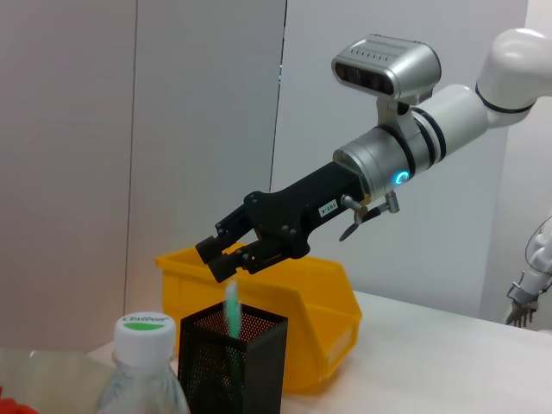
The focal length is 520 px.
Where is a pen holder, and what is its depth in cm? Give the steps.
Location: (233, 375)
Endpoints: (178, 356), (282, 363)
Span in the image = sqrt((282 - 178)^2 + (363 - 356)^2) = 104 px
True span ≈ 9.5 cm
Depth = focal length * true span / span in the image = 520 * 9.5 / 104 = 47.5 cm
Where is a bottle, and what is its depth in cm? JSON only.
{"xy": [142, 387], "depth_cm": 26.9}
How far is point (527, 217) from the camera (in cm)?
255.6
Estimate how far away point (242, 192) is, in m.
0.91
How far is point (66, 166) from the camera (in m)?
0.55
